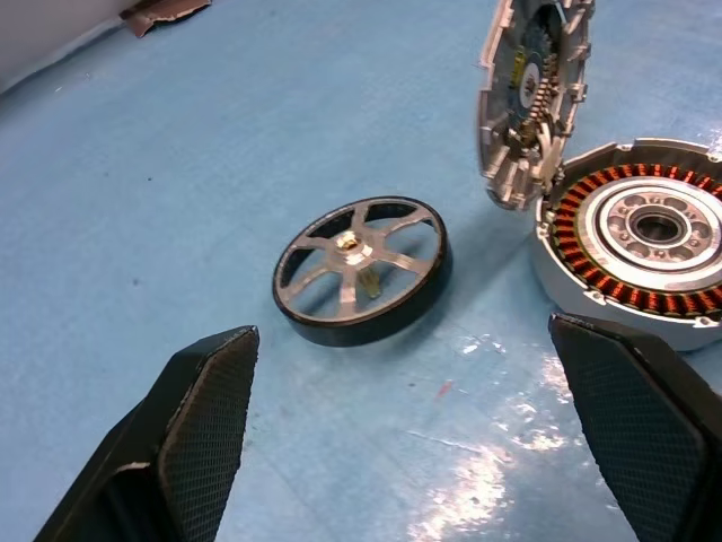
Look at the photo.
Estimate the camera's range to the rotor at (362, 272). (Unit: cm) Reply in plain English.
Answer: The depth of the rotor at (362, 272) is 20.1 cm.
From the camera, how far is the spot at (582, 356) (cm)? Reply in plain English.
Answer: The image puts the spot at (582, 356) at a depth of 9.1 cm.
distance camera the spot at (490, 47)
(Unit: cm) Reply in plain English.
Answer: From where the picture was taken, the spot at (490, 47) is about 13.3 cm away.
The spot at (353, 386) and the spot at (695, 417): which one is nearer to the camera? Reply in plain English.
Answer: Looking at the spot at (353, 386) and the spot at (695, 417), the camera sits closer to the spot at (695, 417).
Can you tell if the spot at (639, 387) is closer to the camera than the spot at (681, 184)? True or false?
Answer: true
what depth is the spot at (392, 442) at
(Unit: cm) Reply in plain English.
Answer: Measured from the camera, the spot at (392, 442) is 18.6 cm away.
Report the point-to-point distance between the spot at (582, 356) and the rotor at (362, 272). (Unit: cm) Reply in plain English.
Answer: Straight-line distance, the spot at (582, 356) to the rotor at (362, 272): 12.0 cm.
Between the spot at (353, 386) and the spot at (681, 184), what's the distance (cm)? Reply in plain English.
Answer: From the spot at (353, 386) to the spot at (681, 184) it is 16.9 cm.
